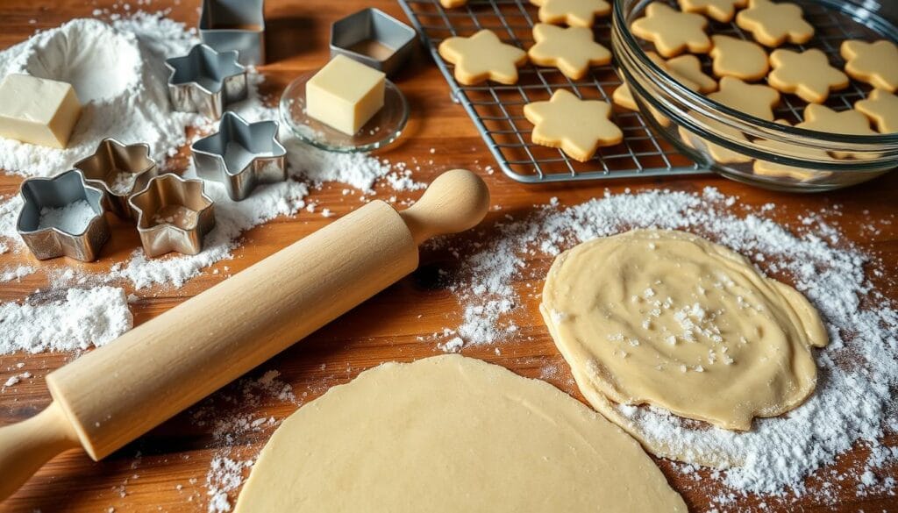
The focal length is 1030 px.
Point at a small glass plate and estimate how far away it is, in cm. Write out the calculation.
Position in the image: (335, 138)
Opposite edges: (281, 115), (404, 125)
Span in the image = sqrt((404 - 281)^2 + (125 - 115)^2) = 123 px
Actual span: about 9.2 cm
Depth = focal length * actual span / span in the image = 1030 * 9.2 / 123 = 77.0 cm
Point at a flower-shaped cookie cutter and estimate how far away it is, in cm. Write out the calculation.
Position in the image: (240, 155)
Opposite edges: (193, 155), (286, 154)
Span in the image = sqrt((286 - 193)^2 + (155 - 154)^2) = 93 px
Actual span: about 6.6 cm
Depth = focal length * actual span / span in the image = 1030 * 6.6 / 93 = 73.1 cm
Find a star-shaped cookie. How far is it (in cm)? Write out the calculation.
Position in the image: (572, 124)
Opposite edges: (523, 113), (623, 136)
Span in the image = sqrt((623 - 523)^2 + (136 - 113)^2) = 103 px
Actual span: about 7.6 cm
Depth = focal length * actual span / span in the image = 1030 * 7.6 / 103 = 76.0 cm
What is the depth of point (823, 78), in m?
0.830
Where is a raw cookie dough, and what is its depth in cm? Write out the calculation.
Position in the image: (680, 330)
Opposite edges: (544, 289), (816, 367)
Span in the image = sqrt((816 - 544)^2 + (367 - 289)^2) = 283 px
Actual span: about 18.8 cm
Depth = focal length * actual span / span in the image = 1030 * 18.8 / 283 = 68.4 cm
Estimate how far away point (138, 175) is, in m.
0.699
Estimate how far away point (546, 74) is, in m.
0.837
